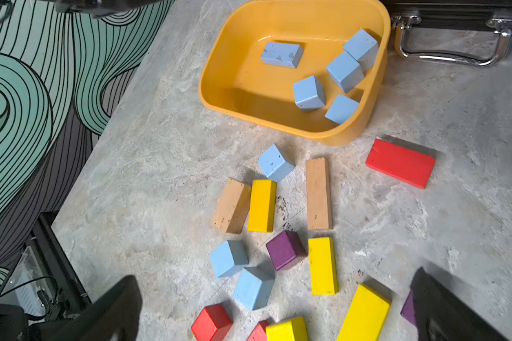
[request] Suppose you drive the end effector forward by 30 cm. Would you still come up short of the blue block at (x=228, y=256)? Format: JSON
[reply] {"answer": false}
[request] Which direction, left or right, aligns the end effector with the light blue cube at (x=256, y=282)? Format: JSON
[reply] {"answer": "left"}
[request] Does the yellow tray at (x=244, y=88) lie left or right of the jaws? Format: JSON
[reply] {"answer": "left"}
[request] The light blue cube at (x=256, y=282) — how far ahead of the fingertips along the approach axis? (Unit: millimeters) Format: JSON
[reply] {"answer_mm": 136}
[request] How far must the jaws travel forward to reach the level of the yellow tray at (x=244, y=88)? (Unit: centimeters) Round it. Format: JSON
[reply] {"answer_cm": 36}
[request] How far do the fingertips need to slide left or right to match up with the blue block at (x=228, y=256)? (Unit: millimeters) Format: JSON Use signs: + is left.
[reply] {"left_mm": 49}
